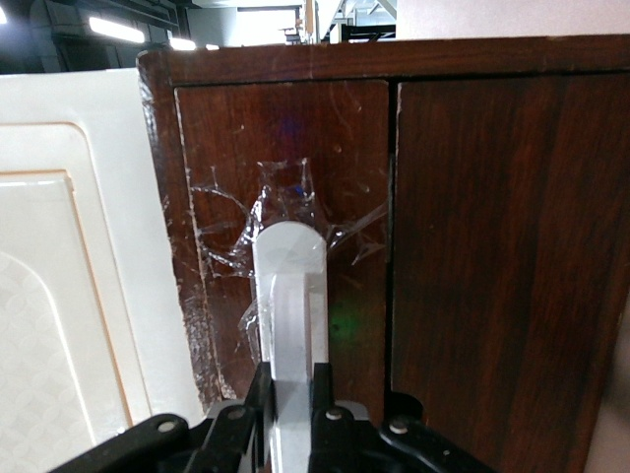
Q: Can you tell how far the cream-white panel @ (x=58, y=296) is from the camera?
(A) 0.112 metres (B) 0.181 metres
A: (B) 0.181 metres
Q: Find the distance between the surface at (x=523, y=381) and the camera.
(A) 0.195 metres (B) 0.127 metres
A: (A) 0.195 metres
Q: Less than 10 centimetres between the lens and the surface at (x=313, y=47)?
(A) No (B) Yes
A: (A) No
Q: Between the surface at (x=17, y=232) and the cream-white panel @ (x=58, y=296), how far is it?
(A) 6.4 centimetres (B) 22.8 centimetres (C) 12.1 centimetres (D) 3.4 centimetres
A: (D) 3.4 centimetres
